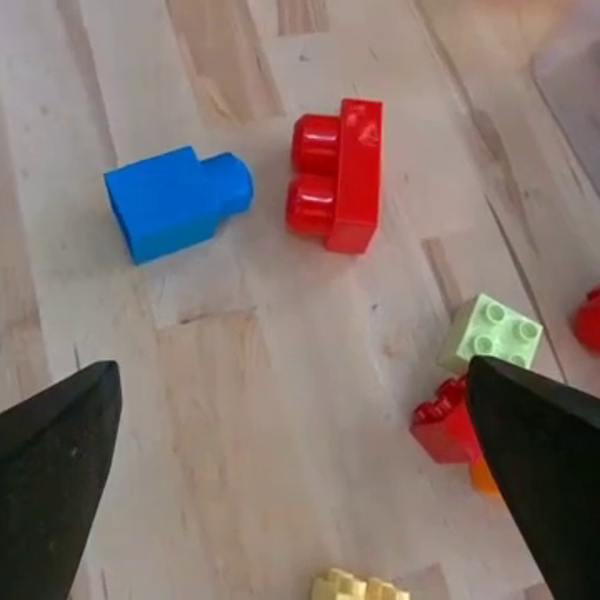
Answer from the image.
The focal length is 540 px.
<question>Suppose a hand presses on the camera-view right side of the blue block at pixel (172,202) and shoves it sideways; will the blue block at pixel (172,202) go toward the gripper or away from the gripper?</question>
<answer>away from the gripper</answer>
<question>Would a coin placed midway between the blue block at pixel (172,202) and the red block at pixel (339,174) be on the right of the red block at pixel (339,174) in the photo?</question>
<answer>no</answer>
